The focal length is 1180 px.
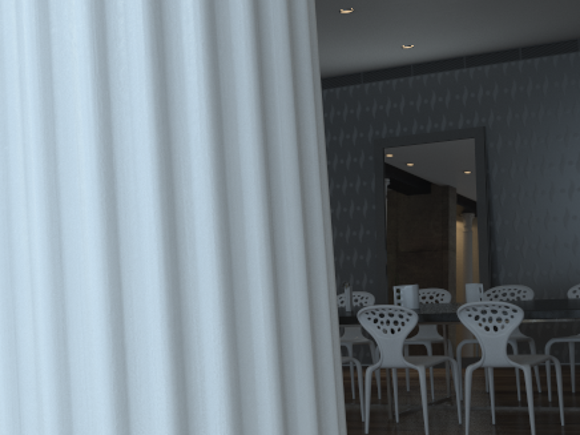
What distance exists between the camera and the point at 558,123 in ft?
35.9

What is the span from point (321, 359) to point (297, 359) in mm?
21

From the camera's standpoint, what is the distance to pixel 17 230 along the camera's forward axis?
0.45 m

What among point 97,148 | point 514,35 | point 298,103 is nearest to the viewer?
point 97,148

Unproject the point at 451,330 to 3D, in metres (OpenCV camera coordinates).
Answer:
(1.55, 1.09, 11.33)

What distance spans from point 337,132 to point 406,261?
1.57 m

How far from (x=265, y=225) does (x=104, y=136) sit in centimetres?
7

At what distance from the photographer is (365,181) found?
12.0m

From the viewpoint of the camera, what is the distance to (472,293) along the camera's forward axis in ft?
27.4

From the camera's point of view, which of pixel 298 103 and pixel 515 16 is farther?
pixel 515 16

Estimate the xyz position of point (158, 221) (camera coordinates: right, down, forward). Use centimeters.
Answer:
(-5, 0, 44)

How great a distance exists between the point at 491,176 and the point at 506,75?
97 cm

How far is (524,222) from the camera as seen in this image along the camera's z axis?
36.4ft

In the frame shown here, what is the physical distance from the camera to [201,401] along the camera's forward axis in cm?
45

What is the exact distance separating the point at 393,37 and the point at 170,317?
32.5ft

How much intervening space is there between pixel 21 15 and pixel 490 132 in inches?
435

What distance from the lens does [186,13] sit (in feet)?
1.49

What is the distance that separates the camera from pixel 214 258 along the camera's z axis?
45cm

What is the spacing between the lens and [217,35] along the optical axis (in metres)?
0.46

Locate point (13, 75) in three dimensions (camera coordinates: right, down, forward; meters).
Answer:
(-0.11, -0.05, 0.45)

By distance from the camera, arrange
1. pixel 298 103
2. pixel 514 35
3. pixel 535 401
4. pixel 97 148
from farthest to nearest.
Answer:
pixel 514 35, pixel 535 401, pixel 298 103, pixel 97 148

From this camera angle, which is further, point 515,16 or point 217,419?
point 515,16

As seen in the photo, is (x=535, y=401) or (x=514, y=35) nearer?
(x=535, y=401)
